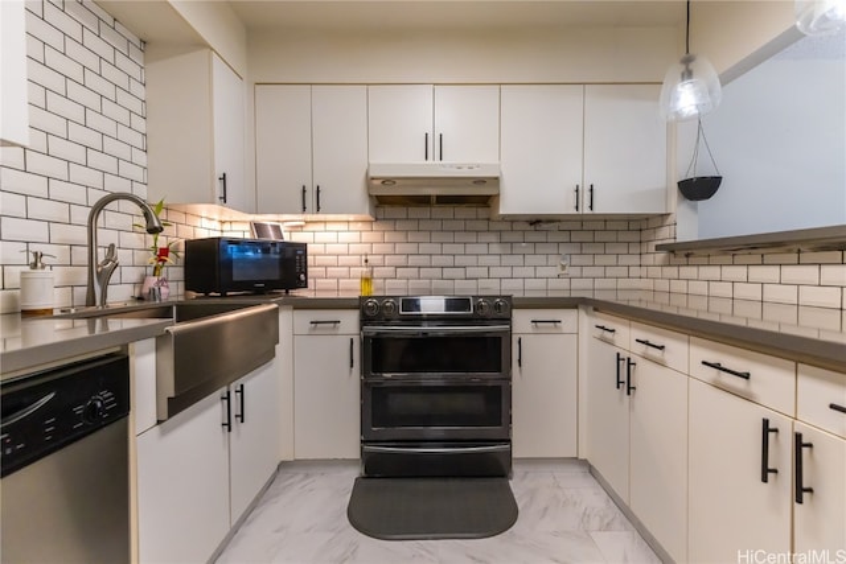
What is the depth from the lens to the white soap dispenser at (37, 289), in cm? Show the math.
Opposite edges: (37, 269), (37, 314)
Physical size across the view ≈ 14.5 cm
Size in the image = 314 - 269 = 45 px
Focal length ≈ 420 px
Distance = focal length * physical size / size in the image = 420 * 14.5 / 45 = 135.3 cm
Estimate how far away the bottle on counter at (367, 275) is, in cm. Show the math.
Opposite edges: (365, 255), (367, 296)
Physical size across the view ≈ 25.6 cm
Size in the image = sqrt((367 - 365)^2 + (296 - 255)^2) = 41 px
Distance = focal length * physical size / size in the image = 420 * 25.6 / 41 = 262.2 cm
